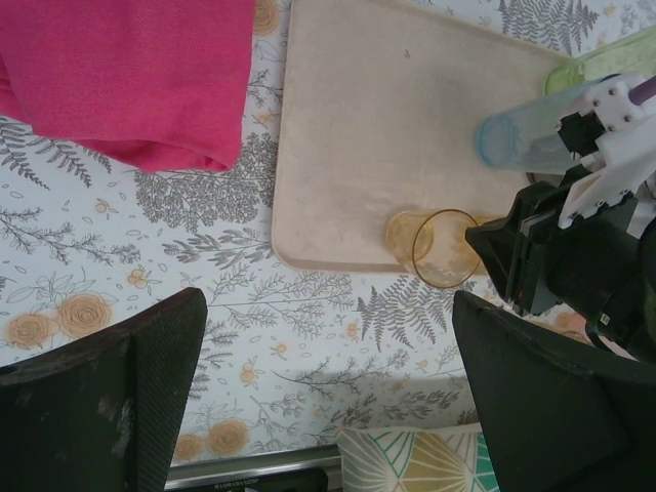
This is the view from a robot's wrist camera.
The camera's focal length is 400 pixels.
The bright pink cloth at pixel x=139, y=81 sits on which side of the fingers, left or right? Left.
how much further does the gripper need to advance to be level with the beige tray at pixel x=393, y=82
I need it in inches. Approximately 12.2 inches.
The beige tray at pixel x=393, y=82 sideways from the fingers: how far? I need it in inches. Right by 2.6 inches.
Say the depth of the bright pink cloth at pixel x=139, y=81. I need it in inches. Approximately 11.2 inches.
